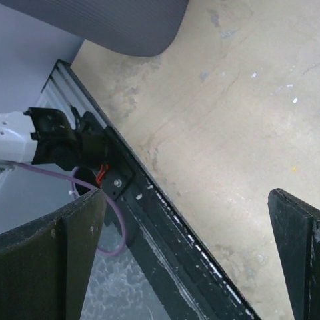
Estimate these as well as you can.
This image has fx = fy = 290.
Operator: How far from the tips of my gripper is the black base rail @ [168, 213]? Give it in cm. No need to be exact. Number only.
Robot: 32
